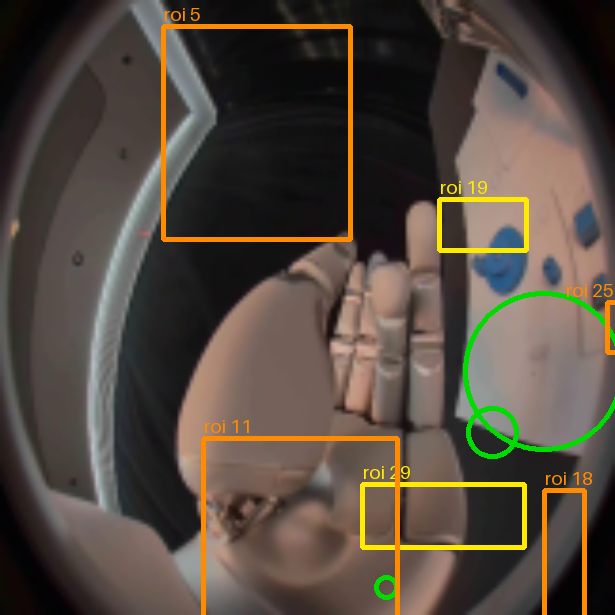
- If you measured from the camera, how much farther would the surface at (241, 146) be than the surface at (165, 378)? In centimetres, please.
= 15.2
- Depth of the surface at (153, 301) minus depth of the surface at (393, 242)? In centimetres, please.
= 25.6
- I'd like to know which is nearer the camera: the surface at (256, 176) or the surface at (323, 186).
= surface at (323, 186)
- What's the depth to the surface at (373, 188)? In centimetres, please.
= 59.9
